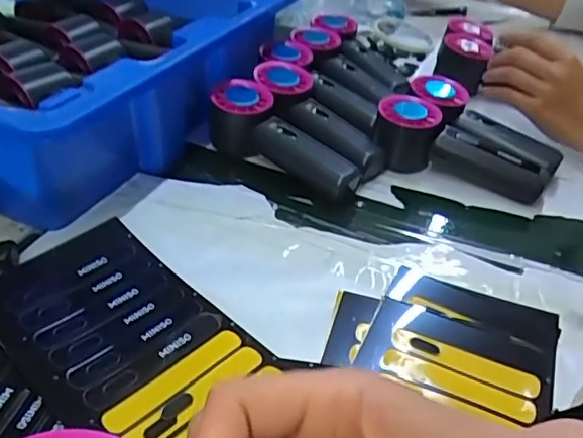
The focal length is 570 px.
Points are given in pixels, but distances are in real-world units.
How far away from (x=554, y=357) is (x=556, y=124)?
25.9 cm

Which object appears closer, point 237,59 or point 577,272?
point 577,272

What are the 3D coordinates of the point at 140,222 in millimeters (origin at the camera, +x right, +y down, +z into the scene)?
(-116, 3, 441)

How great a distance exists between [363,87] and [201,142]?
0.185 meters

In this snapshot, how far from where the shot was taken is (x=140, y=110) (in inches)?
18.13

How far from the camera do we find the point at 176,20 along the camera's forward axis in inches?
25.92

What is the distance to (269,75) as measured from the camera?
55.0 centimetres

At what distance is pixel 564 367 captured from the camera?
36.1cm

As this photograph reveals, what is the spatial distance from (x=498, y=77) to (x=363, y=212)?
21.6 centimetres

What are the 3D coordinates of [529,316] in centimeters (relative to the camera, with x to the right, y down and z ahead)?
(16.4, 6.7, 39.5)

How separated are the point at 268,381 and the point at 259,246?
277mm

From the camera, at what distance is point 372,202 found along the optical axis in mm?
496

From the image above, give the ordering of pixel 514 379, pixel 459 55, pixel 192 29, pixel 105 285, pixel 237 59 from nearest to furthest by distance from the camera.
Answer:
pixel 514 379, pixel 105 285, pixel 192 29, pixel 237 59, pixel 459 55

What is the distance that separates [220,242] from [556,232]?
0.286 meters

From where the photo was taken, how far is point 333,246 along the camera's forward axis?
0.450 m

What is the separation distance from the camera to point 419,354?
1.199 feet

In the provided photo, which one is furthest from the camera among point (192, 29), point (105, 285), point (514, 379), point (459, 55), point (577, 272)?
point (459, 55)

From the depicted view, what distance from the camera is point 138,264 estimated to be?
410 mm

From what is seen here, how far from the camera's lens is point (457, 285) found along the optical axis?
42.1cm

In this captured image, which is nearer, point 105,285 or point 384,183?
point 105,285

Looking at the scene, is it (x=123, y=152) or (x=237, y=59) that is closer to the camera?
(x=123, y=152)

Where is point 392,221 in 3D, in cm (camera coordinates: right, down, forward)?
(8.4, 0.2, 47.7)

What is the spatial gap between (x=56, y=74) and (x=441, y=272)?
1.294 ft
